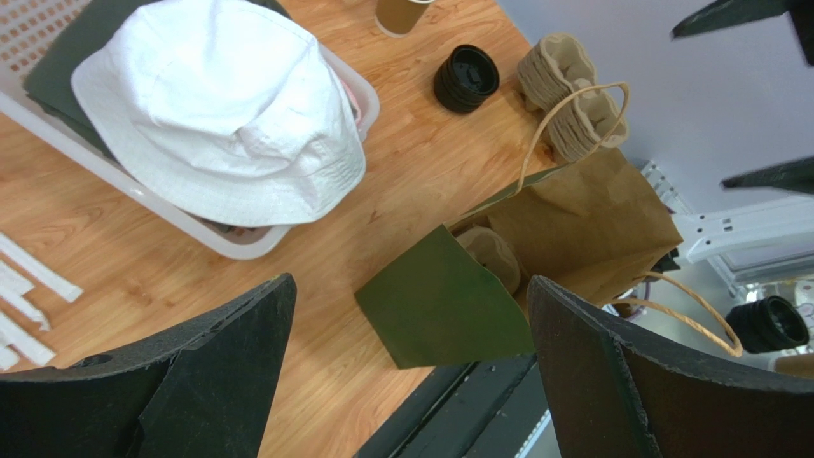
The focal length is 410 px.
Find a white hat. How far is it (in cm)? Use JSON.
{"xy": [210, 93], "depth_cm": 34.6}
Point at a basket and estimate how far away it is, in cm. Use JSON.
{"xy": [35, 20], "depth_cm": 41.6}
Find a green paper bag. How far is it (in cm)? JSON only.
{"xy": [583, 224], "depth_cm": 42.3}
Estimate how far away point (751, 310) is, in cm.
73.5
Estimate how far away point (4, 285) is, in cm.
38.4
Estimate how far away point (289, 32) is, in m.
0.36
